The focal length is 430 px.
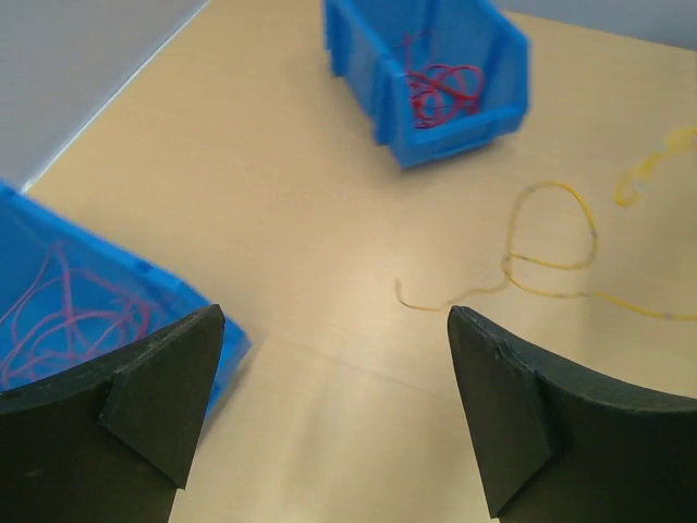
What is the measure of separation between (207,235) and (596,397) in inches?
16.43

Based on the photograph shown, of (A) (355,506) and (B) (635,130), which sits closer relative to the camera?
(A) (355,506)

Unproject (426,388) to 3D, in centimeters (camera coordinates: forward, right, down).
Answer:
(36.3, 6.4, 10.3)

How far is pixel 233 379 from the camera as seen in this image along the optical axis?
1.195 ft

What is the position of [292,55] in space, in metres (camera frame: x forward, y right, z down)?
(0.584, -0.082, -0.293)

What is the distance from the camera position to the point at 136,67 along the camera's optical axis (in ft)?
1.85

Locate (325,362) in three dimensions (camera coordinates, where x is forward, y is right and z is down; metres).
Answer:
(0.373, -0.023, 0.083)

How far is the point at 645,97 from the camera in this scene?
54.8 cm

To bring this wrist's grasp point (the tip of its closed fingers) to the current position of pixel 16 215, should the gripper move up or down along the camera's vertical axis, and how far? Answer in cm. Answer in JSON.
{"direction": "up", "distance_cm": 5.9}

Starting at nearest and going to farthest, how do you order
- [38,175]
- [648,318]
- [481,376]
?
[481,376]
[648,318]
[38,175]

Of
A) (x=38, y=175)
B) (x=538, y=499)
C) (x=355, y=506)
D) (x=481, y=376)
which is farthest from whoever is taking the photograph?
(x=38, y=175)

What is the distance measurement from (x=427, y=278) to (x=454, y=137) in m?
0.15

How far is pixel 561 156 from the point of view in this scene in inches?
19.53

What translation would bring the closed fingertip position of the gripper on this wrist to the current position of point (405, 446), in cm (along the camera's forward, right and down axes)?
(19.0, 4.9, 12.7)

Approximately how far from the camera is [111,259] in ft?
0.97

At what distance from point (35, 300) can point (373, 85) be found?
1.283 ft

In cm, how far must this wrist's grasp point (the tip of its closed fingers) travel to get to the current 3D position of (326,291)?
25.8

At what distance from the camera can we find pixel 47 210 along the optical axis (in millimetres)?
314

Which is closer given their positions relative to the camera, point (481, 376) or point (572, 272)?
point (481, 376)

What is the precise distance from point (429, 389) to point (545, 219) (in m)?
0.23

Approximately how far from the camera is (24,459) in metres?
0.06

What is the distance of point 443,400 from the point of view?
0.36m

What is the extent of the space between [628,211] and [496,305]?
0.650ft

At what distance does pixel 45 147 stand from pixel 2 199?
0.19m

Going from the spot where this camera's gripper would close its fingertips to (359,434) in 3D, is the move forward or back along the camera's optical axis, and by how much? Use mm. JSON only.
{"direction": "forward", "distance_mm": 194}

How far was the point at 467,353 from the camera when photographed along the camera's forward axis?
0.420 feet

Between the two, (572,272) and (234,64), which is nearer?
(572,272)
